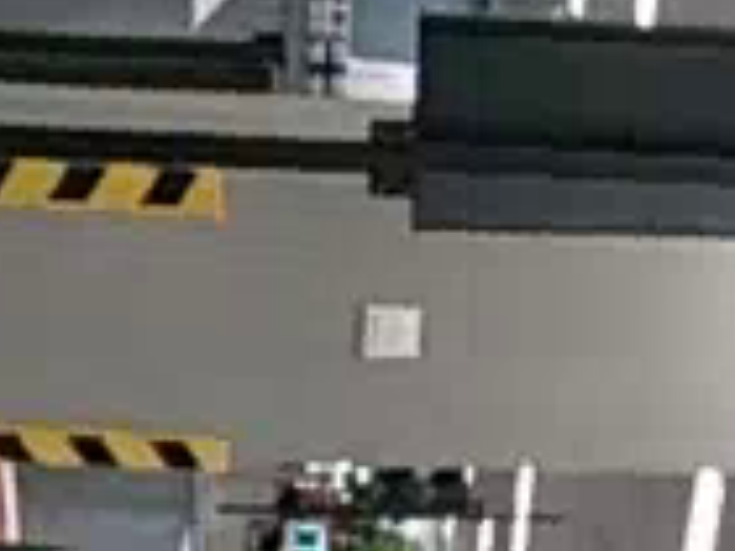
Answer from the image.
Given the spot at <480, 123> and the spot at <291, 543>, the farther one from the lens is the spot at <291, 543>.
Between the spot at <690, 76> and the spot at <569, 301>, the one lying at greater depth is the spot at <569, 301>.
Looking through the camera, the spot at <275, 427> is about 2.64 m away.
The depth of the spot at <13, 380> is 2.61 m.
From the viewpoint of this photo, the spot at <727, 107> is 1.67 m away.
